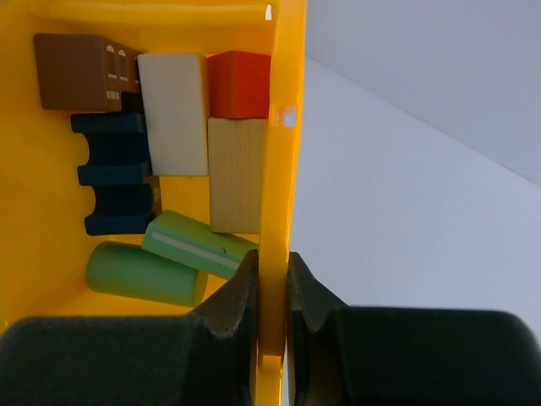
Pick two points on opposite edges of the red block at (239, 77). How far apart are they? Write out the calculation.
True size ≈ 3.3 cm
Endpoints: (239, 51), (239, 118)
Size in pixels = 118 − 51 = 67 px
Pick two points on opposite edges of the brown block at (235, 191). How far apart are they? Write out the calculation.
True size ≈ 5.9 cm
Endpoints: (235, 232), (237, 120)
Size in pixels = √((237 − 235)² + (232 − 120)²) = 112 px
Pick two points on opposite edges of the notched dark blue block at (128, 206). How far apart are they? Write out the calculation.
True size ≈ 3.7 cm
Endpoints: (94, 210), (160, 203)
Size in pixels = √((160 − 94)² + (210 − 203)²) = 66 px
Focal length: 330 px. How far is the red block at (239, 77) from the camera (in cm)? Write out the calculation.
Distance from the camera = focal length × true size / size in pixels = 330 × 3.3 / 67 = 16.3 cm
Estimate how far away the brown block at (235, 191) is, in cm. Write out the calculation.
Distance from the camera = focal length × true size / size in pixels = 330 × 5.9 / 112 = 17.4 cm
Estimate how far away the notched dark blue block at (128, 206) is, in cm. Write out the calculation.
Distance from the camera = focal length × true size / size in pixels = 330 × 3.7 / 66 = 18.5 cm
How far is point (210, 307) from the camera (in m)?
0.082
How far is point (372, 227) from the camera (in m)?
0.584
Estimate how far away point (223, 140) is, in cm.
17.6
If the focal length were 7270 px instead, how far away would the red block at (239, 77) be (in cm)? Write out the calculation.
Distance from the camera = focal length × true size / size in pixels = 7270 × 3.3 / 67 = 358.1 cm
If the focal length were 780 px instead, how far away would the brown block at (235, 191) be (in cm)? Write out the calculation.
Distance from the camera = focal length × true size / size in pixels = 780 × 5.9 / 112 = 41.1 cm
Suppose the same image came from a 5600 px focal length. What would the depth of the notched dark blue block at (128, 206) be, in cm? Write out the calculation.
Distance from the camera = focal length × true size / size in pixels = 5600 × 3.7 / 66 = 313.9 cm
